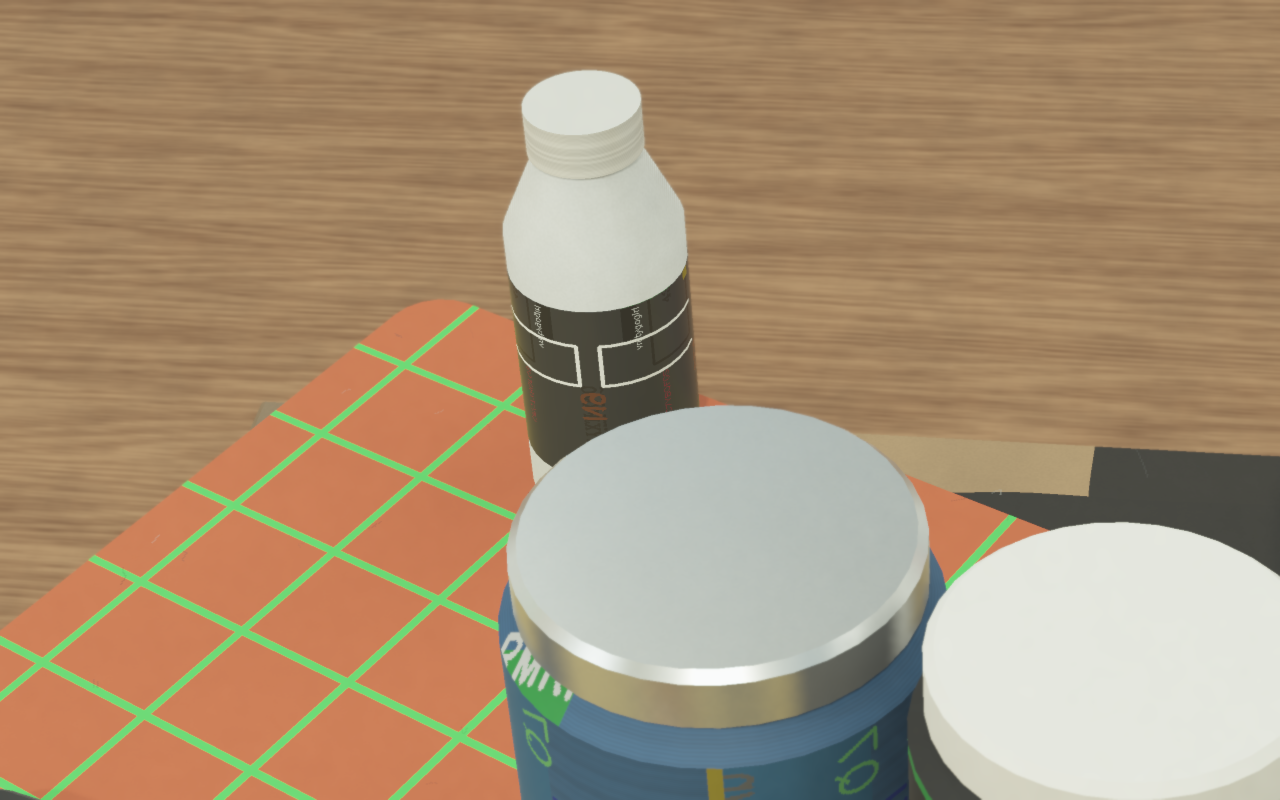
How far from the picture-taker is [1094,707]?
505 mm

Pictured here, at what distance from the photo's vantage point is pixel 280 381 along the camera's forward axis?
2136 mm

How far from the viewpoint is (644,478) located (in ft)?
1.905

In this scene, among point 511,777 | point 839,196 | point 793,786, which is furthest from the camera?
point 839,196

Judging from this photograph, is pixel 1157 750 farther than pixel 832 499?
No

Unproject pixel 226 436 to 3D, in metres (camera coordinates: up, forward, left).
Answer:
(-0.026, 2.090, 0.295)

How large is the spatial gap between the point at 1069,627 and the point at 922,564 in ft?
0.143

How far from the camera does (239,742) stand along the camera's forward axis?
732 millimetres

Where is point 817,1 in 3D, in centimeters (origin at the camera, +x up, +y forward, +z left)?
(34.0, 250.3, -15.1)

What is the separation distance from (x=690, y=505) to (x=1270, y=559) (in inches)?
9.48

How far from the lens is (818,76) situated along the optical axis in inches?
94.82

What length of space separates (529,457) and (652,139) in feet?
5.107

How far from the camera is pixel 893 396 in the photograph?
81.45 inches

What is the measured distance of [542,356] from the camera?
76.1 cm

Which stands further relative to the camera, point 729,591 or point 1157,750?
point 729,591

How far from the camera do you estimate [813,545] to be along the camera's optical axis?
56.1 centimetres

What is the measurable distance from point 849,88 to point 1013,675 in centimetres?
190.5
